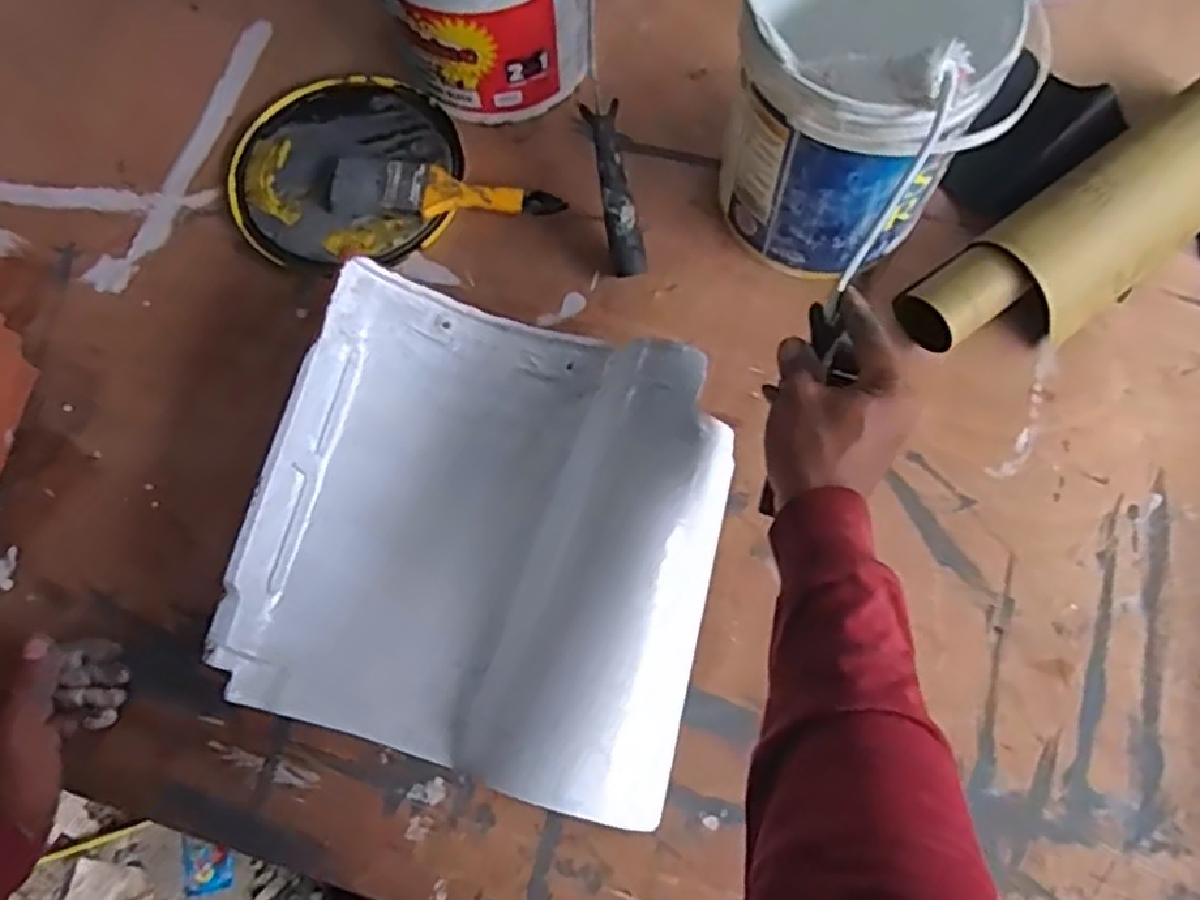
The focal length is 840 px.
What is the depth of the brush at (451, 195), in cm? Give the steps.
Edges: (328, 195), (568, 205)
Physical span parallel to the image plane ≈ 20.0 cm
Apparent span = √((568 - 328)² + (205 - 195)²) = 240 px
Depth = focal length · physical span / apparent span = 840 · 20.0 / 240 = 70.0 cm
